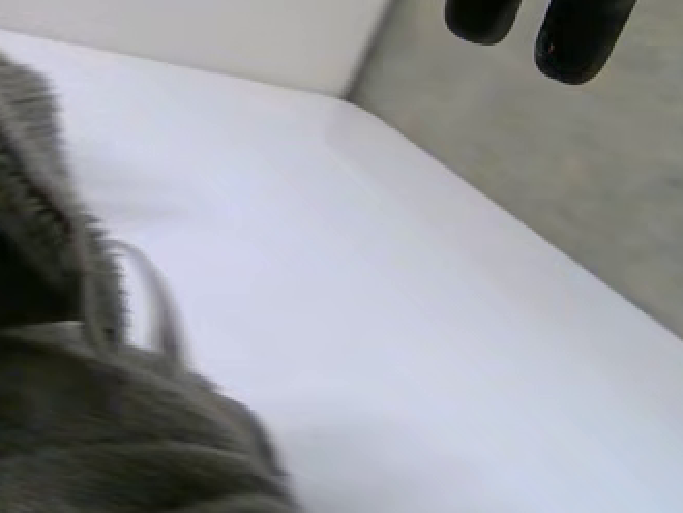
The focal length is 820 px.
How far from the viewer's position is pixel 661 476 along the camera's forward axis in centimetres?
47.0

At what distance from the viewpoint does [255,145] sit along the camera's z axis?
645mm

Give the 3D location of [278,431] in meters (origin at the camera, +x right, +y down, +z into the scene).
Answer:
(-0.027, 0.074, 0.348)

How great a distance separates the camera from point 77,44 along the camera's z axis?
26.30 inches

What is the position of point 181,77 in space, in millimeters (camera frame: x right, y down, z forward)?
(-145, -161, 720)

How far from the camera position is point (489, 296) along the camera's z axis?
0.588 m

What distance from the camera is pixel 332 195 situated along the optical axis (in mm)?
625

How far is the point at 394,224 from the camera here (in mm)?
629

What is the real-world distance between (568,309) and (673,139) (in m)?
0.171

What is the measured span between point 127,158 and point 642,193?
42.3 centimetres

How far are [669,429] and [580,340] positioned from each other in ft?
0.288

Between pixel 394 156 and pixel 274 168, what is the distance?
0.197m

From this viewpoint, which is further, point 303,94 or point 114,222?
point 303,94

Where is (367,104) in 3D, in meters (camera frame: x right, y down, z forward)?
(0.027, -0.168, 0.904)

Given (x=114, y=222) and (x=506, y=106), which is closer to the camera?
(x=114, y=222)

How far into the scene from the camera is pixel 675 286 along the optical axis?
67.8cm

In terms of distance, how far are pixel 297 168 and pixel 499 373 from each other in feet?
0.788

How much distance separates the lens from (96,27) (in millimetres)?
673

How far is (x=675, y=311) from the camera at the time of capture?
2.220ft
